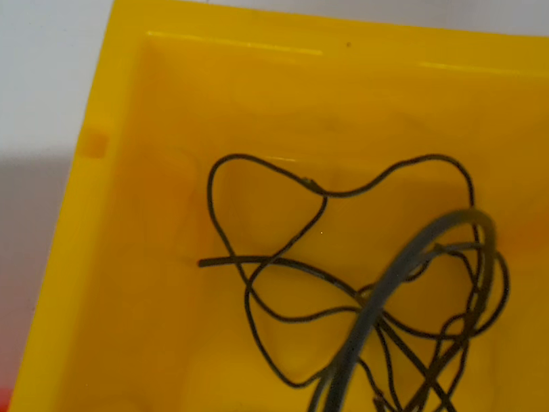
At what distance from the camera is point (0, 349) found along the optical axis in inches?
6.88

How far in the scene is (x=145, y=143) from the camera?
0.113 metres

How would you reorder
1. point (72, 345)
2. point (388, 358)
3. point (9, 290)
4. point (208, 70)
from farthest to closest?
point (9, 290) → point (388, 358) → point (208, 70) → point (72, 345)

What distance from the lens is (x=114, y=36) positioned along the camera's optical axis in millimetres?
107

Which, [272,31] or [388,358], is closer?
[272,31]

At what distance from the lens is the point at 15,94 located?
0.198m

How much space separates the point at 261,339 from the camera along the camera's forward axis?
0.530ft

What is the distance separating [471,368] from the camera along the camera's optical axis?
152mm

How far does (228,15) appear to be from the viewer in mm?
105

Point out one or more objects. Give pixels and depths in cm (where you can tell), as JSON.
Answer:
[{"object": "yellow bin", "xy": [123, 280], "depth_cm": 11.1}, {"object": "black cable", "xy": [405, 272]}]

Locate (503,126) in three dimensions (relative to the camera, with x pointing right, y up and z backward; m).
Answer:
(0.060, 0.020, -0.116)

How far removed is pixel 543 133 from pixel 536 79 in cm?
2.1

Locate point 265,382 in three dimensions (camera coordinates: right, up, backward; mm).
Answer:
(-3, -56, -159)

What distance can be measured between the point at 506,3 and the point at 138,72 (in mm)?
157

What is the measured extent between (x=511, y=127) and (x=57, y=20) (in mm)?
190

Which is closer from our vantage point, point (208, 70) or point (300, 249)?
point (208, 70)

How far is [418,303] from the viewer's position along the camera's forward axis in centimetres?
15.7

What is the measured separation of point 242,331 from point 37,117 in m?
0.120
